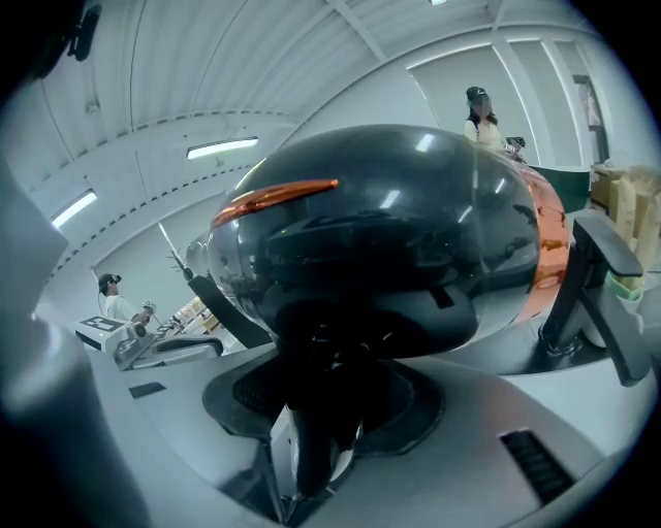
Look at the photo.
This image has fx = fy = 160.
I'd like to know the distance between the spot at (244, 154) and the spot at (269, 144). I need it in m. No need to be exact. Digits only.
0.6
In three-dimensional space, how far apart are the spot at (213, 287) and the spot at (314, 122)? I need it in m. No need to be exact. Digits only.
3.2
Need the closer of the spot at (244, 154) and the spot at (314, 122) to the camera.
spot at (314, 122)
Which object has the greater depth, the spot at (213, 287) or the spot at (224, 177)?
spot at (224, 177)
What is the direct line distance between the spot at (262, 142) and the spot at (224, 177)? I need it in m. No need to be exact. Digits only.
1.3
